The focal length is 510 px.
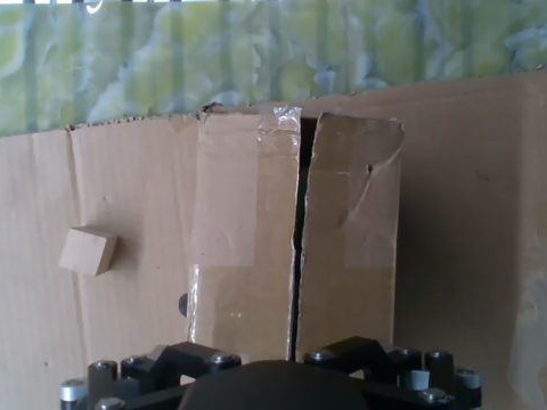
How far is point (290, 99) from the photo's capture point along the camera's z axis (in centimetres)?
40.9

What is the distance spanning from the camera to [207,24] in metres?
0.41

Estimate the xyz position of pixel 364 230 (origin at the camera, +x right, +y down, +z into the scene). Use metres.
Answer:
(0.046, 0.013, 0.258)

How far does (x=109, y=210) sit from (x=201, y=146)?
0.17m

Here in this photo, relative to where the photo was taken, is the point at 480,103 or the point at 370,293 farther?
the point at 480,103

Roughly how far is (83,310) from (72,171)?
0.11 metres

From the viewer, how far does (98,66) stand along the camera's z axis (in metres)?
0.41

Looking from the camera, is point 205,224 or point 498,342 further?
point 498,342

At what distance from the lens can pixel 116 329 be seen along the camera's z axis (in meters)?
0.40

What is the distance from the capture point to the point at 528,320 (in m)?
0.40

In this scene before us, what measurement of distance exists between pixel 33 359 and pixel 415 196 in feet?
1.05

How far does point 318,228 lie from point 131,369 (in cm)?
12.7

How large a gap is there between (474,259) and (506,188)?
0.201ft

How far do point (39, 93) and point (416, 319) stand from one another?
34.4 centimetres

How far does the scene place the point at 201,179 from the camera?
0.26m

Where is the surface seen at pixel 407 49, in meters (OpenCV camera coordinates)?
(0.107, -0.124, 0.410)

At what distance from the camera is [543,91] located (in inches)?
15.94

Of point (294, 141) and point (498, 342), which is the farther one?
point (498, 342)

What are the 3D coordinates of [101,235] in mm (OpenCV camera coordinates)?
(-126, 22, 381)

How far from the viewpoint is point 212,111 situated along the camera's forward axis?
26.1 centimetres

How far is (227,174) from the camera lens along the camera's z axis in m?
0.26
